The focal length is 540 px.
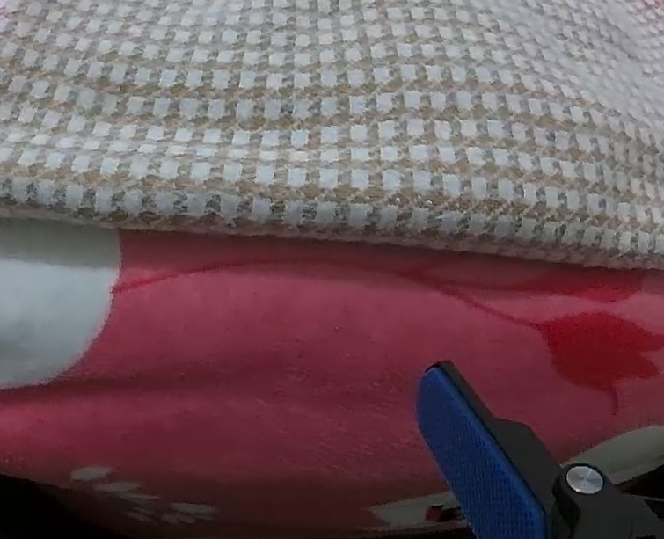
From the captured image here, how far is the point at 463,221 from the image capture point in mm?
192

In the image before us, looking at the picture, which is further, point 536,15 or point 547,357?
point 536,15

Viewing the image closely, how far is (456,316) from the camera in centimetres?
20.8

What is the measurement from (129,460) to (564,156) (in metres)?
0.22

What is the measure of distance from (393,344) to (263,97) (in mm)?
108

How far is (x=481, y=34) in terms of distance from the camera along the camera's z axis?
0.740ft

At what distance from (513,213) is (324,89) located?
8.9 cm

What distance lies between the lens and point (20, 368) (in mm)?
179

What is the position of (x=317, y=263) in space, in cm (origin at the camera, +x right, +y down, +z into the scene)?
(-0.5, -0.2, 20.0)

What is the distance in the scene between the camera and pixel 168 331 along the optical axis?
18.7 centimetres

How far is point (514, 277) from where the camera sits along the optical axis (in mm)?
217

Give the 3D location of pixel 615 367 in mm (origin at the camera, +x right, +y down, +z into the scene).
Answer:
(133, 46, 222)

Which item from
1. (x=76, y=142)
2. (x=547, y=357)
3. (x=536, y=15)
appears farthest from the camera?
(x=536, y=15)

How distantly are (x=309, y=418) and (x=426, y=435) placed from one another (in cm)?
9.5

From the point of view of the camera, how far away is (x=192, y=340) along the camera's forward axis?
0.619 ft

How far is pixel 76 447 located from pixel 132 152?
0.12 metres

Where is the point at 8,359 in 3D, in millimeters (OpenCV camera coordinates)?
(-121, 37, 177)

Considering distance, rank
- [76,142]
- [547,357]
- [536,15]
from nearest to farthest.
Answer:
[76,142]
[547,357]
[536,15]

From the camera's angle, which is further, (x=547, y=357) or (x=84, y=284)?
(x=547, y=357)

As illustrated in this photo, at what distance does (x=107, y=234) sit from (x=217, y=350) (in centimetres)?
6.1

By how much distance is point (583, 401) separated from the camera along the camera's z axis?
0.22 meters

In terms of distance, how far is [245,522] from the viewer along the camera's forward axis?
26.8cm

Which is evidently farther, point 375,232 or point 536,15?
point 536,15
